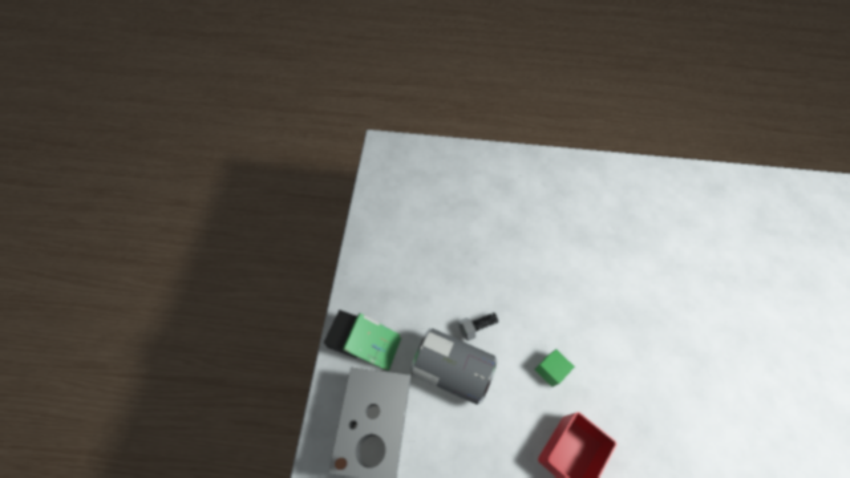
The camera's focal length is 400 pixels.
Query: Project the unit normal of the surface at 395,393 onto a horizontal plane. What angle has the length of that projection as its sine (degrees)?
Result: Approx. 0°
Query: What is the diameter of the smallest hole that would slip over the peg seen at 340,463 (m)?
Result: Approx. 0.014 meters
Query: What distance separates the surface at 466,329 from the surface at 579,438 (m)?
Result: Approx. 0.220 meters
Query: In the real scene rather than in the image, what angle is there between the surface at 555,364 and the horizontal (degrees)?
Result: Approx. 1°
